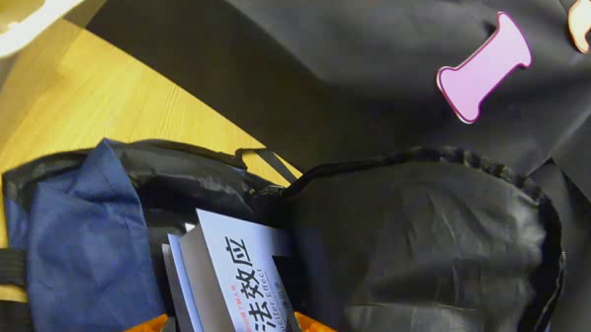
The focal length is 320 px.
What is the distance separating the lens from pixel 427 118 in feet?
1.99

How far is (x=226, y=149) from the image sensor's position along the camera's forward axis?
0.49m

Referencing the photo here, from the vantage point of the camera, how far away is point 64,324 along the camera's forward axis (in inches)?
4.71

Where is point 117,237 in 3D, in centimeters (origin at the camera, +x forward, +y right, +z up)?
(18.2, -11.9, -5.4)

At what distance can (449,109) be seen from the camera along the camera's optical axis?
1.943ft

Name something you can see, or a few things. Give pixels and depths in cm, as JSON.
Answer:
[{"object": "blue schoolbag", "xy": [78, 259], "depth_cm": 15.1}]

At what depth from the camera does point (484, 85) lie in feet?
1.81

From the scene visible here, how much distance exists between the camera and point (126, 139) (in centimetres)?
30.9

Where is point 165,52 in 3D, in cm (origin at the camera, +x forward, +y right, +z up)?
(44.3, -19.6, 21.0)

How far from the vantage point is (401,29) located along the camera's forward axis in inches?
19.03

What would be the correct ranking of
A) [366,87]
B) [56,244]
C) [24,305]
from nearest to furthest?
[24,305] → [56,244] → [366,87]

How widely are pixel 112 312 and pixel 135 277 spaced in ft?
0.11

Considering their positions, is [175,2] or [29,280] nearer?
[29,280]

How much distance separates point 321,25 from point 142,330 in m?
0.50

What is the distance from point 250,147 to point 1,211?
17.44 inches

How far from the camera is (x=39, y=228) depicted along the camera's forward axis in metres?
0.14

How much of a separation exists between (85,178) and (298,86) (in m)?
0.41

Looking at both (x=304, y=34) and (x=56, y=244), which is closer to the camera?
(x=56, y=244)
